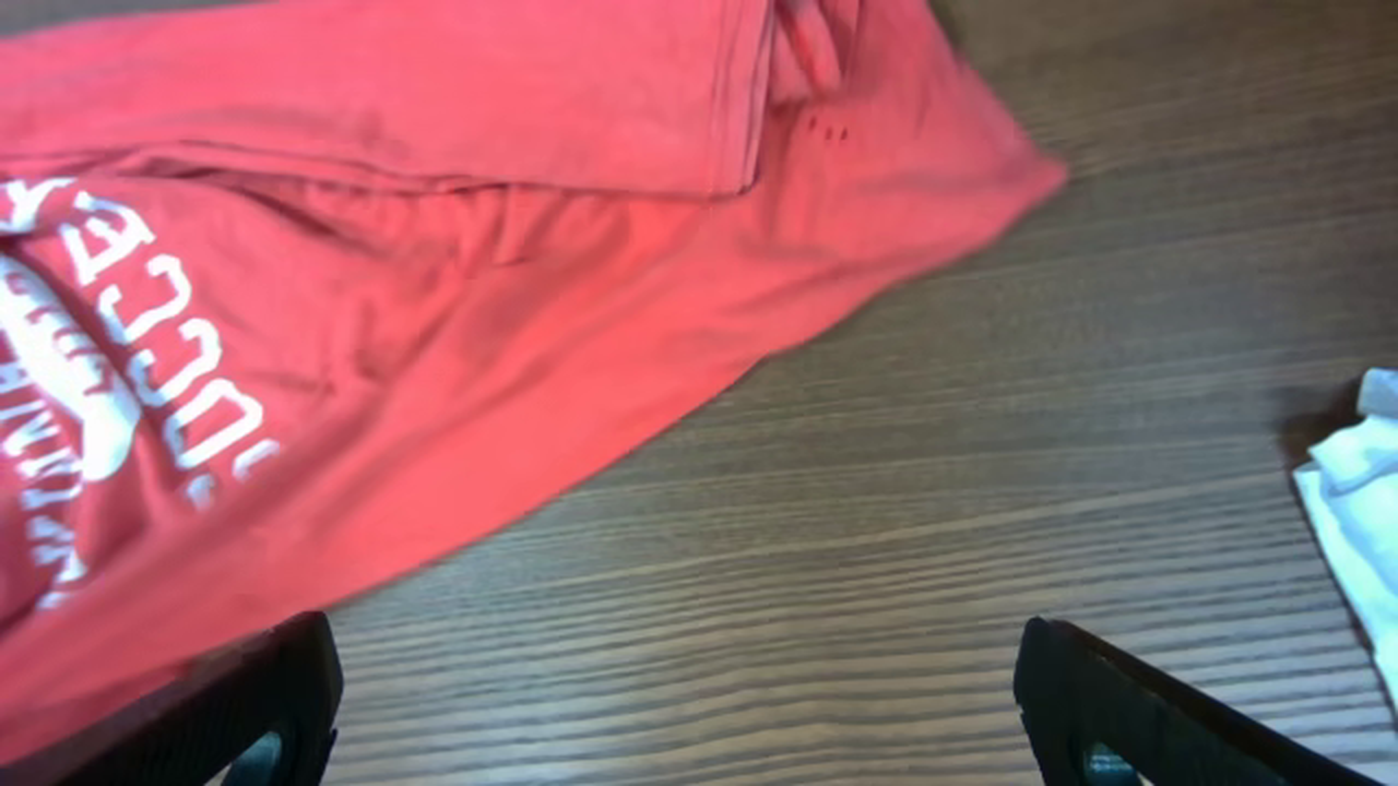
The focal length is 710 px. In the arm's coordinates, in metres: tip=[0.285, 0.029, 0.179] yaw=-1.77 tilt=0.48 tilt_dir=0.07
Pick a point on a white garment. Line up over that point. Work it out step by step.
White garment: pixel (1346, 481)
Going straight down, the gripper lands at: (758, 493)
Gap right in the picture ≈ 0.202 m
Gap up in the picture ≈ 0.011 m
Picture right, in the arm's axes = (cos(yaw), sin(yaw)) = (cos(-1.77), sin(-1.77)) = (-0.198, -0.980)
Picture up, in the arm's axes = (-sin(yaw), cos(yaw)) = (0.980, -0.198)
Move = gap right × picture right + gap up × picture up = 0.202 × (-0.198, -0.980) + 0.011 × (0.980, -0.198) = (-0.029, -0.200) m
Target = tip + move = (0.285, 0.029) + (-0.029, -0.200) = (0.256, -0.171) m
Length of the move = √((-0.029)² + (-0.200)²) = 0.202 m
Lined up before moving (within 0.02 m)? 0.202 ≥ 0.02, so no
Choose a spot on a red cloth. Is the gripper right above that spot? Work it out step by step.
Red cloth: pixel (352, 330)
Going straight down, the gripper lands at: (758, 493)
Gap right in the picture ≈ -0.173 m
Gap up in the picture ≈ 0.066 m
Picture right, in the arm's axes = (cos(yaw), sin(yaw)) = (cos(-1.77), sin(-1.77)) = (-0.198, -0.980)
Picture up, in the arm's axes = (-sin(yaw), cos(yaw)) = (0.980, -0.198)
Move = gap right × picture right + gap up × picture up = -0.173 × (-0.198, -0.980) + 0.066 × (0.980, -0.198) = (0.099, 0.156) m
Target = tip + move = (0.285, 0.029) + (0.099, 0.156) = (0.384, 0.185) m
Length of the move = √(0.099² + 0.156²) = 0.185 m
Lined up (within 0.02 m)? 0.185 ≥ 0.02, so no
